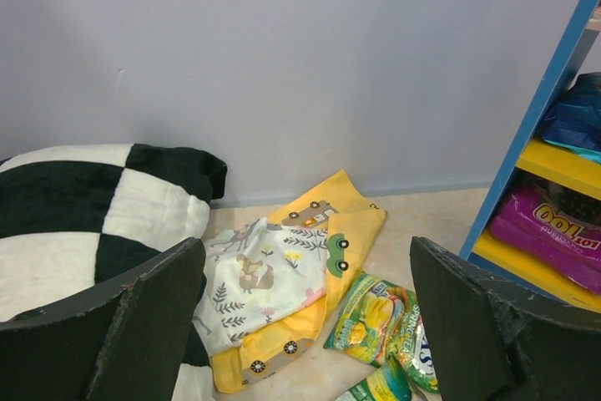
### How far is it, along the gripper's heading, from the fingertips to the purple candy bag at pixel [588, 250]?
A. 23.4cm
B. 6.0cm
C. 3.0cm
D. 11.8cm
D. 11.8cm

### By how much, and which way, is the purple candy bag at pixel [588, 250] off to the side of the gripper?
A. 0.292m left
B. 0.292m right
B. 0.292m right

